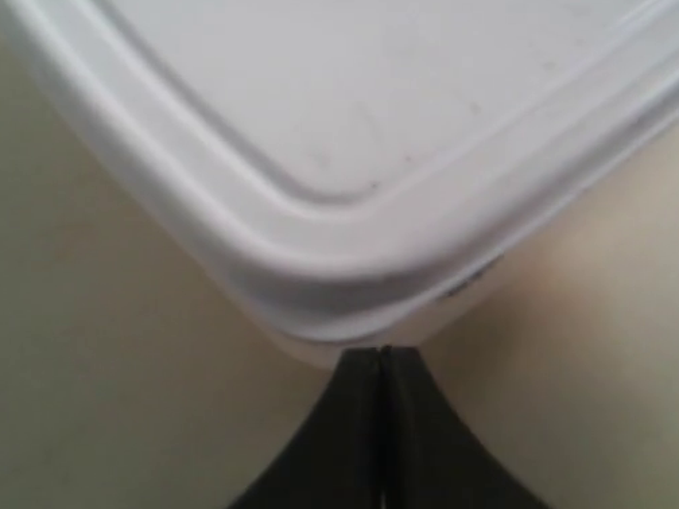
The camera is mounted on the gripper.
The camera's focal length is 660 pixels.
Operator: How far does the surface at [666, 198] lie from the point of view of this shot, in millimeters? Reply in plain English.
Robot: Measured from the camera, the surface at [666, 198] is 165 mm away.
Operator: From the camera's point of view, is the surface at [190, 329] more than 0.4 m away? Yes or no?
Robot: No
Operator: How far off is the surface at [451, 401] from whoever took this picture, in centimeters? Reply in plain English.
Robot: The z-distance from the camera to the surface at [451, 401] is 14.7 cm.
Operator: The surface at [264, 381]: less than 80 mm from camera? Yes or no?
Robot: No
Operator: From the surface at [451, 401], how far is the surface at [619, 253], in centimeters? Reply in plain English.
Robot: Straight-line distance, the surface at [451, 401] to the surface at [619, 253]: 5.5 cm.
